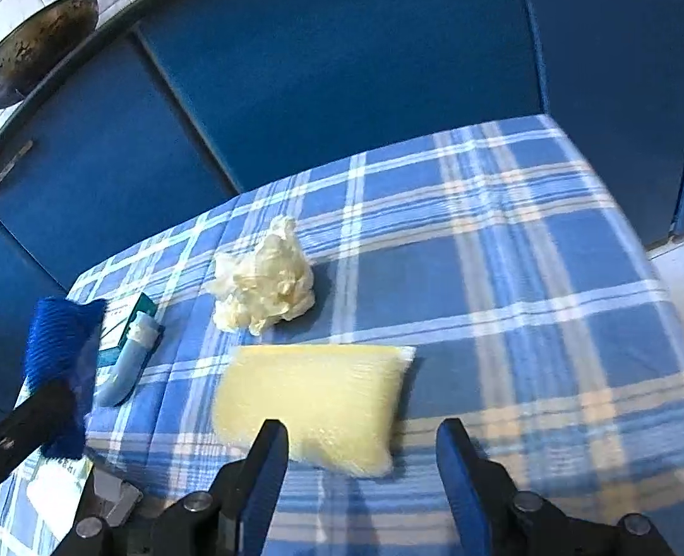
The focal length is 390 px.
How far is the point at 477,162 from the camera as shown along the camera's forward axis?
0.24 metres

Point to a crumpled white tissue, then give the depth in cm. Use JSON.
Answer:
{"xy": [264, 284], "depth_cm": 18.0}

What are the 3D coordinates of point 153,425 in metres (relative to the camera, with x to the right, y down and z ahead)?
(-0.113, 0.083, 0.197)

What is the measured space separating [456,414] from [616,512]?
0.07 metres

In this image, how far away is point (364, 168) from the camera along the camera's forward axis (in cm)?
28.9

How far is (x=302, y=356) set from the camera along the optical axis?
6.41 inches

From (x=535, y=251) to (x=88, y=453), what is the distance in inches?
10.32

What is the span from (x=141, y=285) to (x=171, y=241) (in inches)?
2.14

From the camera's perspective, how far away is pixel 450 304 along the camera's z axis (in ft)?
0.57

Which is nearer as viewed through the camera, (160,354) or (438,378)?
(438,378)

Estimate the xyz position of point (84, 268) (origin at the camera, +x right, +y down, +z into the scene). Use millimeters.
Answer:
(-441, -31, 560)

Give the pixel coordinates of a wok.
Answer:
(30, 56)

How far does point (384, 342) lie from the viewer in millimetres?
175

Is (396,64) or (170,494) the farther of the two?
(396,64)

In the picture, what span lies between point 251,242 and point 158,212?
0.33 metres

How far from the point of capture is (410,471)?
13.0 cm

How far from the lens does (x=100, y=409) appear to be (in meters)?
0.23

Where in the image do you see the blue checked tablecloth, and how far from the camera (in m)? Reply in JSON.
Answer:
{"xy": [517, 270], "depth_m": 0.172}

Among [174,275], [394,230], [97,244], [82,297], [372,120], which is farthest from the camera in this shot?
[97,244]

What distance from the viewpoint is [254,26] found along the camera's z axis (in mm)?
382
